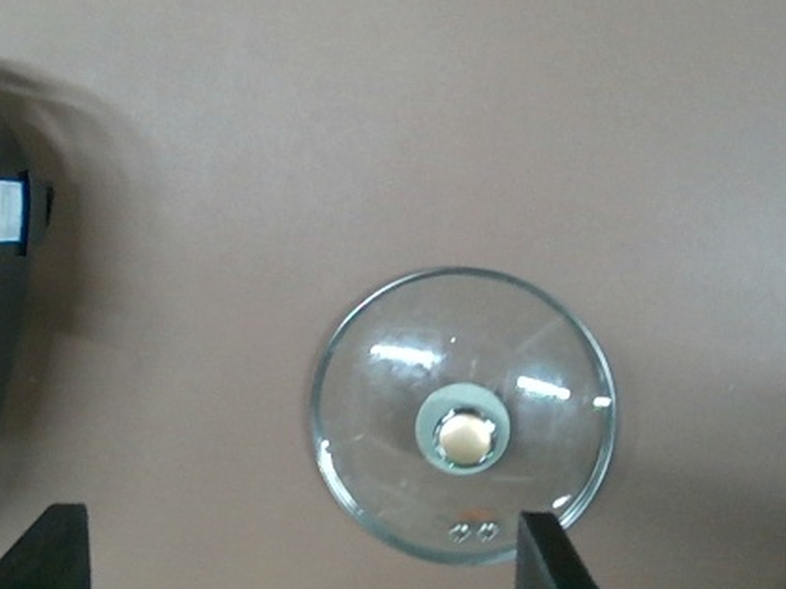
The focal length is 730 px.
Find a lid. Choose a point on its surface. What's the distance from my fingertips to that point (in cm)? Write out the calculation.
Where the fingertips would meet: pixel (304, 551), depth ~ 16.4 cm
Lid: pixel (463, 397), depth ~ 54.7 cm
Forward = object depth - fingertip depth = 54.7 - 16.4 = 38.3 cm
Right of the fingertips ~ 9.5 cm
Down from the fingertips ~ 3.0 cm
Straight-line distance = sqrt(forward**2 + right**2 + down**2) = sqrt(38.3**2 + 9.5**2 + 3.0**2) = 39.6 cm
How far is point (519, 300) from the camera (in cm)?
57.6
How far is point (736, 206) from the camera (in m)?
0.558
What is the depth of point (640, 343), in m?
0.570
